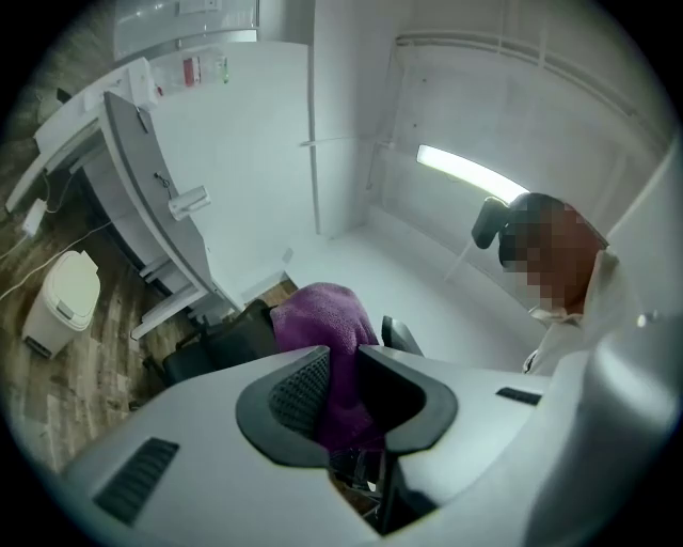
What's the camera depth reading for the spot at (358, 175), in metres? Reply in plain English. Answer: It's 2.1 m away.
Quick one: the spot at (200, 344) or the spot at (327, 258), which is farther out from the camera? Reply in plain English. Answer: The more distant is the spot at (327, 258).
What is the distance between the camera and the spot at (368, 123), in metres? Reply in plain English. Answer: Estimated at 1.7 m.
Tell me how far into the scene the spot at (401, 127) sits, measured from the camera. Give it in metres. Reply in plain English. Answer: Maybe 1.7 m.
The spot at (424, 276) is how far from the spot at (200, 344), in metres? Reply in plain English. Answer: Best guess: 2.5 m.
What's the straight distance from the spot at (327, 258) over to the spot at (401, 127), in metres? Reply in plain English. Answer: I get 2.1 m.
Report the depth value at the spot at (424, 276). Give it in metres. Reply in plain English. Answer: I'd say 2.1 m.
